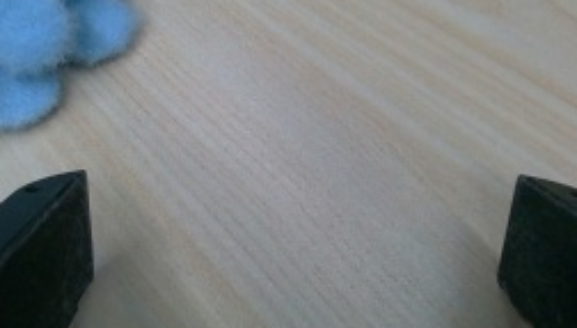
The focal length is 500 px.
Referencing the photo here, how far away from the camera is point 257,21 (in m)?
0.135

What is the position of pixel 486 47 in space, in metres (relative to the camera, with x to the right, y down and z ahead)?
(0.052, -0.031, 0.136)

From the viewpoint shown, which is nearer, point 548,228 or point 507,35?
point 548,228

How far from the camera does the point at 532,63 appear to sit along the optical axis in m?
0.135

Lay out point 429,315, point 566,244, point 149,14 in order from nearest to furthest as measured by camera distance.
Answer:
point 566,244 → point 429,315 → point 149,14

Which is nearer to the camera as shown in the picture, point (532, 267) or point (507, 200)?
point (532, 267)

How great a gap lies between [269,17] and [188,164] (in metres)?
0.049

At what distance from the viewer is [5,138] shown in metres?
0.112

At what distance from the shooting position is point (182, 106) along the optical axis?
0.120 metres

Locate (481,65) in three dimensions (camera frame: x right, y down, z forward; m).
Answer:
(0.050, -0.026, 0.133)

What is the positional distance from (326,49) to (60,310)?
9.0 cm

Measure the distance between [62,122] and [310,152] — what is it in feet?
0.195

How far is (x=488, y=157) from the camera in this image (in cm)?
12.0

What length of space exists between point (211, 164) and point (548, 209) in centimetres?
6.7

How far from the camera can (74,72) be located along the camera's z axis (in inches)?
4.82

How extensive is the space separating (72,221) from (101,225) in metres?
0.032

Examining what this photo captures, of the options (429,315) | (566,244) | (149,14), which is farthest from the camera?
(149,14)

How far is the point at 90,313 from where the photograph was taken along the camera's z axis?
0.314 feet

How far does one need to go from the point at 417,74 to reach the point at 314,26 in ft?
0.098

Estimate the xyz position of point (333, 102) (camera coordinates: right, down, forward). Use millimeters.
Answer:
(11, -15, 124)

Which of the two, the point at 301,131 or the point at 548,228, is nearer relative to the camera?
the point at 548,228

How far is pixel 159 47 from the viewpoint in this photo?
0.420 feet

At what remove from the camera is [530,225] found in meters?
0.083
